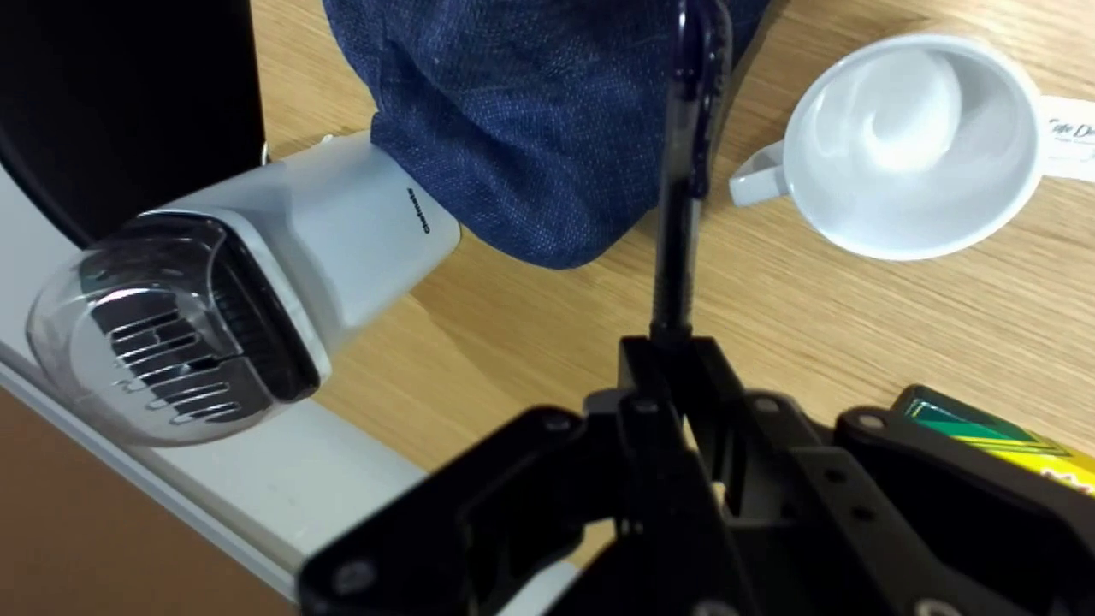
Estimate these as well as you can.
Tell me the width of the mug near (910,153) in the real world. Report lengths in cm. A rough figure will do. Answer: Approx. 9 cm
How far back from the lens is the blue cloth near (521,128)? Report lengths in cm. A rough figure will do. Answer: Approx. 38 cm
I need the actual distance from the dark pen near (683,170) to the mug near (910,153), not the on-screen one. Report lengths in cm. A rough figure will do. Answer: Approx. 23 cm
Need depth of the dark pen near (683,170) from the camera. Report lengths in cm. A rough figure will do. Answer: Approx. 15 cm
